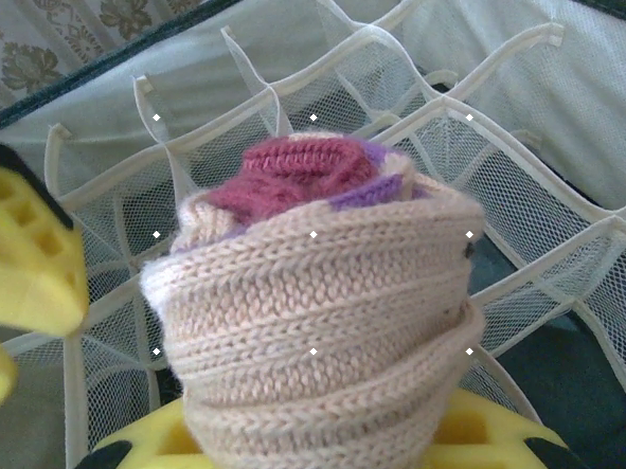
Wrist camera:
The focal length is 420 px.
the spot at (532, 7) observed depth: 198 millimetres
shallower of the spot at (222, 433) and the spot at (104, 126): The spot at (222, 433)
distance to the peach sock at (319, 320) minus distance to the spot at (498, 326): -148 millimetres
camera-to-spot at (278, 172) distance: 61 millimetres
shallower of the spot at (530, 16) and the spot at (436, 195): The spot at (436, 195)
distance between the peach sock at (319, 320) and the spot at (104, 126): 279 millimetres
